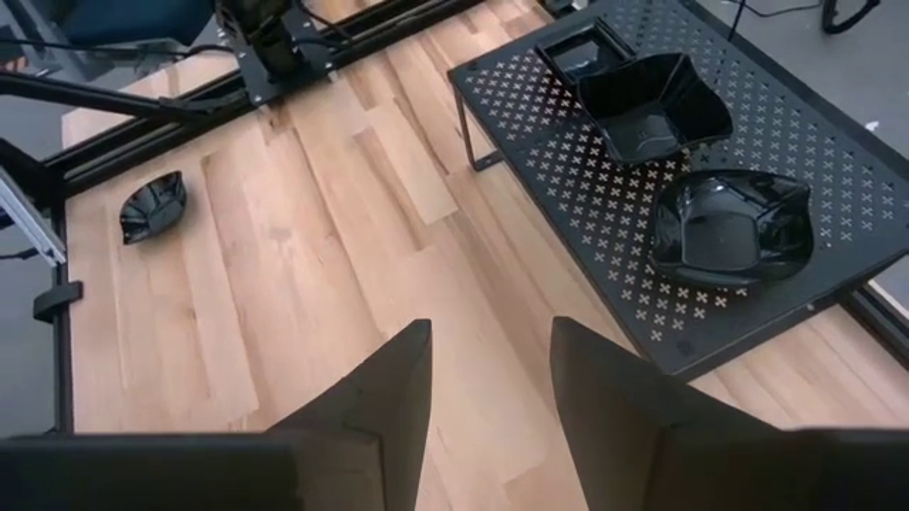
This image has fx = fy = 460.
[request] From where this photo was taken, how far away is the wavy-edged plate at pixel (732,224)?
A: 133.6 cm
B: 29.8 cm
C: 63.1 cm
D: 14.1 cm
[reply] B
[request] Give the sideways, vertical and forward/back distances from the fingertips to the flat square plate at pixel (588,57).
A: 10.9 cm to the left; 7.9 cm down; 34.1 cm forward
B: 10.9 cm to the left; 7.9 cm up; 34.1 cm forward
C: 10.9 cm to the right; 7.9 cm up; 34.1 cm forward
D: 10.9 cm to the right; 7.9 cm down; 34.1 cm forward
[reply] C
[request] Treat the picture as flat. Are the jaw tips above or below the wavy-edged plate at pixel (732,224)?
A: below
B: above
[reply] A
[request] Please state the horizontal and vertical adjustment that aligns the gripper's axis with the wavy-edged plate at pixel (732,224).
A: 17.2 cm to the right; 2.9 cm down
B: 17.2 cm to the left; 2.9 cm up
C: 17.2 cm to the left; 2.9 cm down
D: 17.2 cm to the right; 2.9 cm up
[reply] A
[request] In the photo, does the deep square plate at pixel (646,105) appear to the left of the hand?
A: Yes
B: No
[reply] B
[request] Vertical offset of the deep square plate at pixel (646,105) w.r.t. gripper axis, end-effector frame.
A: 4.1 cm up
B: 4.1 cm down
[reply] A
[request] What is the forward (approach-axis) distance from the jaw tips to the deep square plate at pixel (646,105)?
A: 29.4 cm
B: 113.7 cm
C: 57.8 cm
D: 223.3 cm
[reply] A
